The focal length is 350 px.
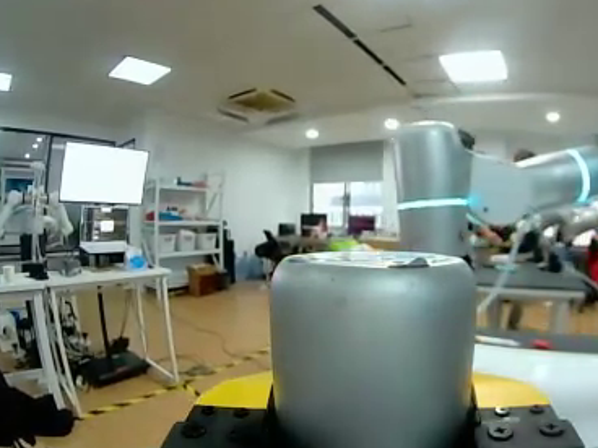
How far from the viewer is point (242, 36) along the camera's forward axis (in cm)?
272.8

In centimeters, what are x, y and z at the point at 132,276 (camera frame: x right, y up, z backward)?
(-91.8, -27.4, -170.2)

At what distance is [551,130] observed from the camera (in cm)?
387.1

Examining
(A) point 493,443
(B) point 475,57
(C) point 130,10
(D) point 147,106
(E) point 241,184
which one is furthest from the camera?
(E) point 241,184

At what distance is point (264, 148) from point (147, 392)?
4627 mm

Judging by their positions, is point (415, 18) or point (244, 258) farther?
point (244, 258)

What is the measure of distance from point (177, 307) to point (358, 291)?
4117 millimetres

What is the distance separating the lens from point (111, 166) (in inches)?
77.56

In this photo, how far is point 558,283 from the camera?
1.36 metres

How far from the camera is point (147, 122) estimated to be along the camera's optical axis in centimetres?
450.5

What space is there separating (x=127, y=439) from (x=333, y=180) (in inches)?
192.19

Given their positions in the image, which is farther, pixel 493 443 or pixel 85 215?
pixel 85 215

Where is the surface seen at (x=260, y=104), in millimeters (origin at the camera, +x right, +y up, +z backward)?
(-570, 1607, -4495)

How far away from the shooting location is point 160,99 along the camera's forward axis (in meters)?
4.18

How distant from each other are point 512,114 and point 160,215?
4.80 m

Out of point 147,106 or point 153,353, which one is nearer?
point 153,353

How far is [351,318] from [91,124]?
590.5cm

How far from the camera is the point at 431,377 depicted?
0.07 m

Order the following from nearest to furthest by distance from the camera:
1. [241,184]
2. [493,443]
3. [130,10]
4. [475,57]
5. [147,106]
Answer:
[493,443] → [130,10] → [475,57] → [147,106] → [241,184]

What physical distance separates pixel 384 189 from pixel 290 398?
525.4 centimetres

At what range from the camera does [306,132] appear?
5.33 metres

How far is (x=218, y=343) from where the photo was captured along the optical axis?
276.4cm

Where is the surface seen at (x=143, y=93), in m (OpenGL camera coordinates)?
(-2.082, 1.634, -3.909)
